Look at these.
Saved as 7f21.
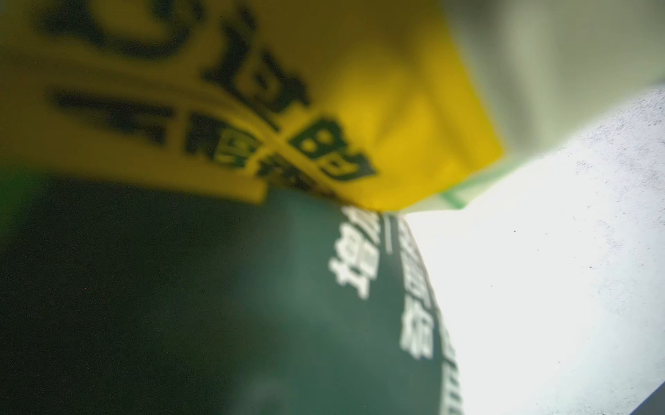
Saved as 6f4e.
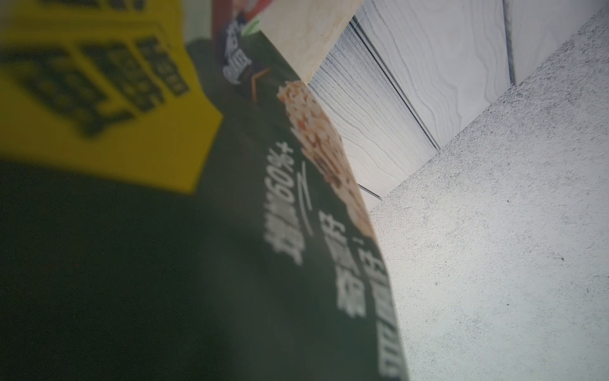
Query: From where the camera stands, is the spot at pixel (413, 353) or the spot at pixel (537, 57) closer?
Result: The spot at pixel (537, 57)
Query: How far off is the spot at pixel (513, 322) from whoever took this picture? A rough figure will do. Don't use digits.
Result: Fifteen inches
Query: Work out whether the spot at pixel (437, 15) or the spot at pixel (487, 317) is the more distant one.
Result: The spot at pixel (487, 317)
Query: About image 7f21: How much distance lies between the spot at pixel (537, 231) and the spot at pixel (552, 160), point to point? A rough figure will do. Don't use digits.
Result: Five inches
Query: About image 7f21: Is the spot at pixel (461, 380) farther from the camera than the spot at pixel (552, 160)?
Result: Yes
